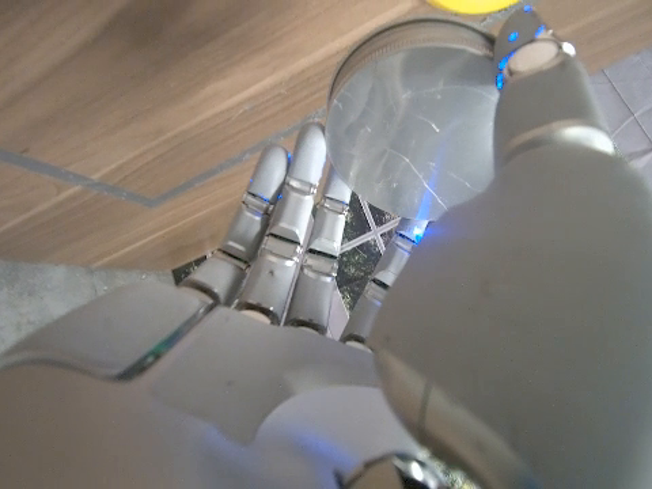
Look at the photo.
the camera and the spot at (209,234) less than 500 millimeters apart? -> Nope
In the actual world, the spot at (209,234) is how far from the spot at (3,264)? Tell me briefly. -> 274 millimeters or so.
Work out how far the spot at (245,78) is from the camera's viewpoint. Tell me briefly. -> It's 314 millimeters away.
